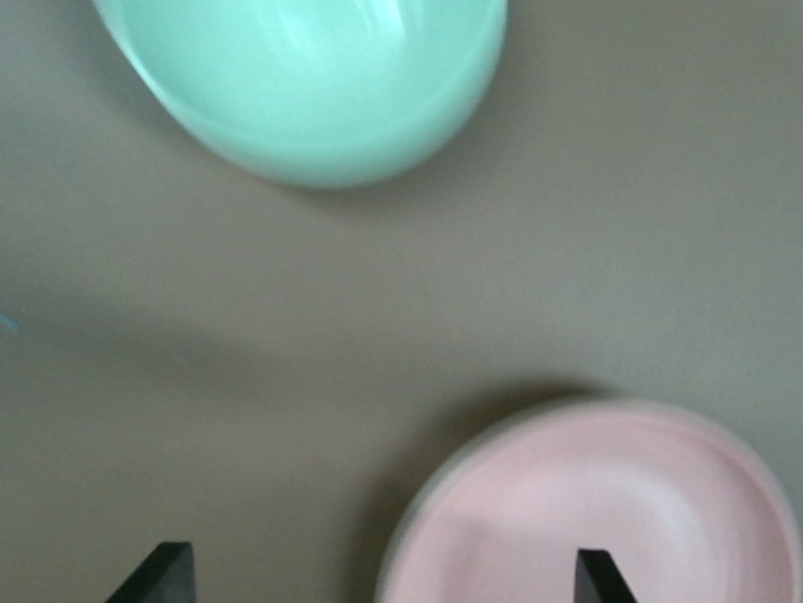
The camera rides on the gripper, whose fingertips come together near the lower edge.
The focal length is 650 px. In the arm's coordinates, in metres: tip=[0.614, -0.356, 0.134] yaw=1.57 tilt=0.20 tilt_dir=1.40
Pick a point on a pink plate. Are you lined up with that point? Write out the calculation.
Pink plate: at (643, 482)
Spot straight below the gripper: (347, 447)
Error right in the image ≈ 0.131 m
Error up in the image ≈ -0.022 m
Image right, in the arm's axes = (cos(yaw), sin(yaw)) = (cos(1.57), sin(1.57)) = (0.001, 1.000)
Image up, in the arm's axes = (-sin(yaw), cos(yaw)) = (-1.000, 0.001)
Move = error right × image right + error up × image up = 0.131 × (0.001, 1.000) + (-0.022) × (-1.000, 0.001) = (0.022, 0.131) m
Goal = tip + move = (0.614, -0.356) + (0.022, 0.131) = (0.636, -0.225) m
Length of the move = √(0.022² + 0.131²) = 0.133 m
Lined up (within 0.02 m)? 0.133 ≥ 0.02, so no
